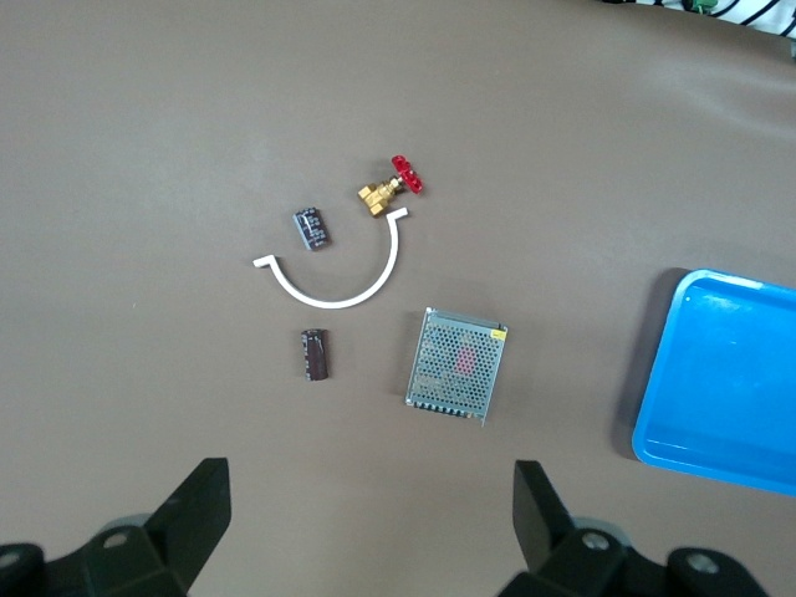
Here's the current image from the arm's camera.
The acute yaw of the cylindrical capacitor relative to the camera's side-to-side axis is 86 deg.
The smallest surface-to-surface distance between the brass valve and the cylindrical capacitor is 15.4 cm.
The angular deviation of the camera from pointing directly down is 6 deg.
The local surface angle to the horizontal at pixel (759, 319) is 0 deg.
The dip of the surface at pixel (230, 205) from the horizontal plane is 0 deg.
